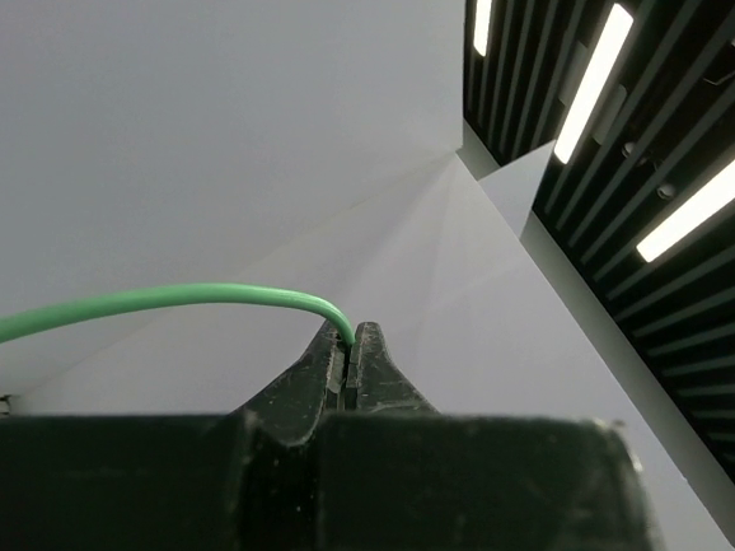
camera-nearest of pixel 388,384 and pixel 22,163: pixel 388,384
d(pixel 405,74, pixel 454,65): 8.5 cm
line length pixel 508,5 to pixel 617,103: 103.9 cm
pixel 458,54–pixel 22,163 distance: 54.5 cm
closer to camera (pixel 508,5 vs pixel 405,74): pixel 405,74
pixel 458,54 camera distance: 68.2 cm
depth diff pixel 617,103 - pixel 454,65: 188.0 cm
